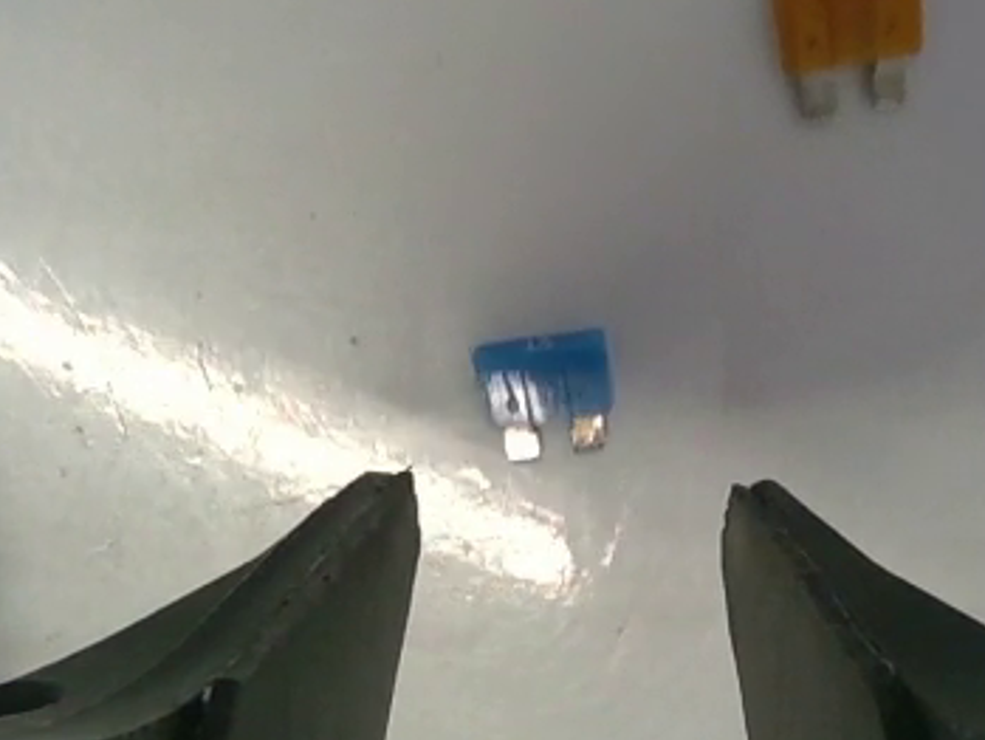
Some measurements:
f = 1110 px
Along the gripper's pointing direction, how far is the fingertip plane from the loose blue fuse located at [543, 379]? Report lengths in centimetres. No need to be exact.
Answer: 2 cm
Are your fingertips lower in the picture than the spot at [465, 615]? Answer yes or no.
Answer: No
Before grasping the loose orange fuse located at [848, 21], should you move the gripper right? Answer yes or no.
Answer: Yes
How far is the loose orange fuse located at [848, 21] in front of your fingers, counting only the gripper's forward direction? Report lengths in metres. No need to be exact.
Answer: 0.04 m
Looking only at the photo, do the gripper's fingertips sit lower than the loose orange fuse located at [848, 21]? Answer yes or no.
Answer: Yes
